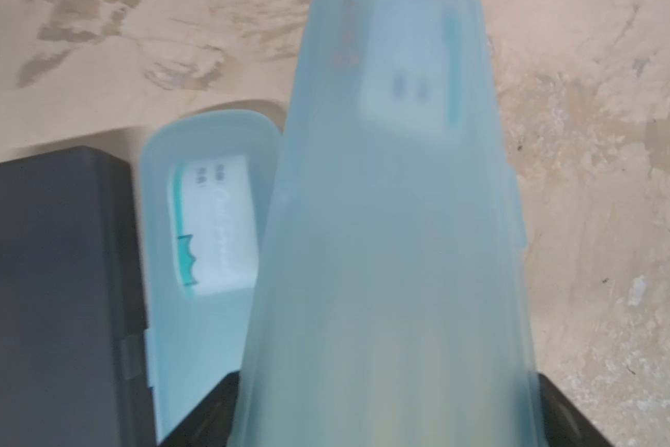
Which side of centre would the black case at (x=59, y=408) appear on in a copy of this photo wrongly mirrored left-to-right twice, right or left?
Left
If only the left half of the picture were kept, would the part of the black case at (x=59, y=408) be cropped out?
No
If the translucent light blue pencil case at (x=211, y=155) were pushed a little toward the left edge of the frame, would it get farther from the centre?
Yes
